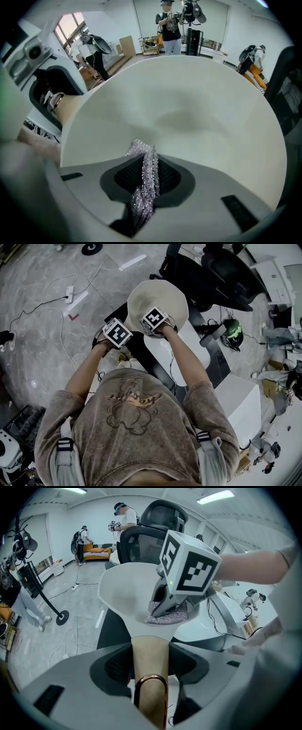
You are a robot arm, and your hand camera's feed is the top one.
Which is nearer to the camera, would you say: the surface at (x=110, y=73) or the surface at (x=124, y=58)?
The surface at (x=110, y=73)
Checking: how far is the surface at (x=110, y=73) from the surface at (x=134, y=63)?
3.2 ft
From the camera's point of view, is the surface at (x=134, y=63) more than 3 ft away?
Yes
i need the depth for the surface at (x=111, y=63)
7.2 ft
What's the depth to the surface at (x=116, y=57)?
8.5 ft
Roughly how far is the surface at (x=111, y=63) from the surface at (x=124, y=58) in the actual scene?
2.4 ft
